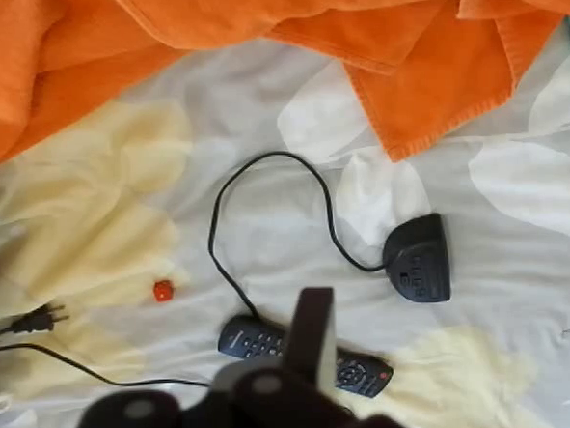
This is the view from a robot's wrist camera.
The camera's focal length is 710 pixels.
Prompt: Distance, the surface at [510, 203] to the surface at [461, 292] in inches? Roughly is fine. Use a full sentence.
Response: The straight-line distance between the surface at [510, 203] and the surface at [461, 292] is 5 inches.

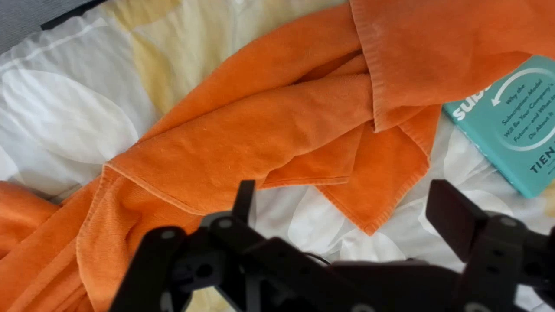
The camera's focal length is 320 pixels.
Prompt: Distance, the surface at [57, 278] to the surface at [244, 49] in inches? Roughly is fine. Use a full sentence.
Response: The straight-line distance between the surface at [57, 278] and the surface at [244, 49] is 13 inches.

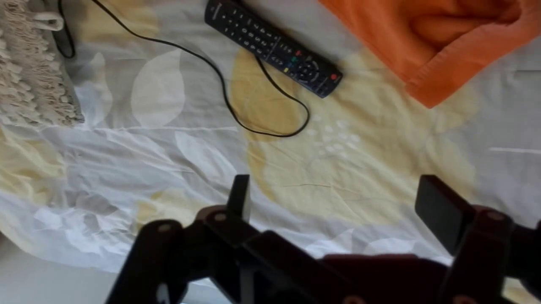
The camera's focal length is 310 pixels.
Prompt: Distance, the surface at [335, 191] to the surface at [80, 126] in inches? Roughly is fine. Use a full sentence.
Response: The straight-line distance between the surface at [335, 191] and the surface at [80, 126] is 22 inches.

